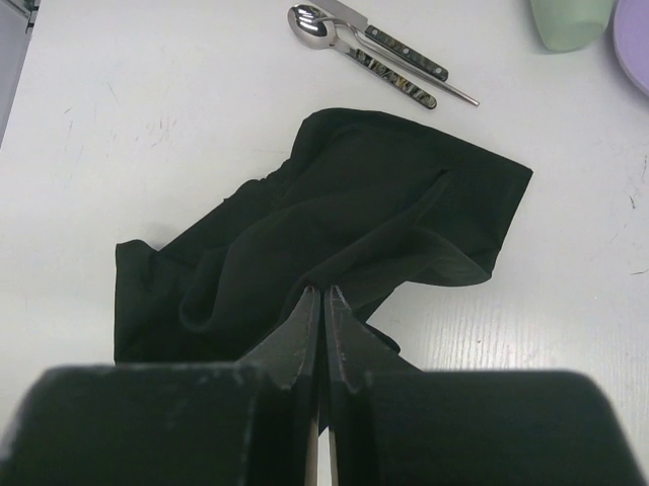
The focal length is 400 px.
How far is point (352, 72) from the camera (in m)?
0.470
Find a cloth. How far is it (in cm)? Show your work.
Pixel: (379, 203)
Endpoints: (116, 291), (510, 160)
Size in pixels = √((510 − 116)² + (291 − 160)²) = 415 px
Physical size ≈ 42.9 cm
Distance from the camera = focal length × physical size / size in pixels = 400 × 42.9 / 415 = 41.3 cm
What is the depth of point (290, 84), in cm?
48.6
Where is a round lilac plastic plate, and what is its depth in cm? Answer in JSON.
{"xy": [630, 37], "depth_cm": 39.3}
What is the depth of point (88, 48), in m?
0.570
